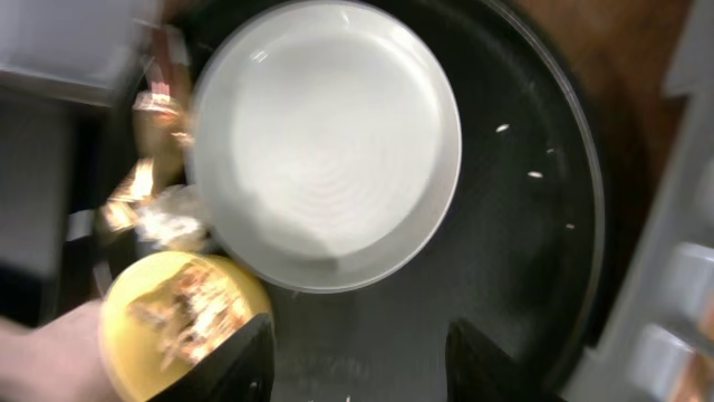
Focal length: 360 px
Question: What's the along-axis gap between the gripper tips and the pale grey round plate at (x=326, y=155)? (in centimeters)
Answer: 17.5

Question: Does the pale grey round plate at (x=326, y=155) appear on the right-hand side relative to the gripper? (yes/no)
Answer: No.

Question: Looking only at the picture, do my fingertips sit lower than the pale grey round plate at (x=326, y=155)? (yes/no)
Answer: Yes.

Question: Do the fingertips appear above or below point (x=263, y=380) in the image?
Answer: Above.

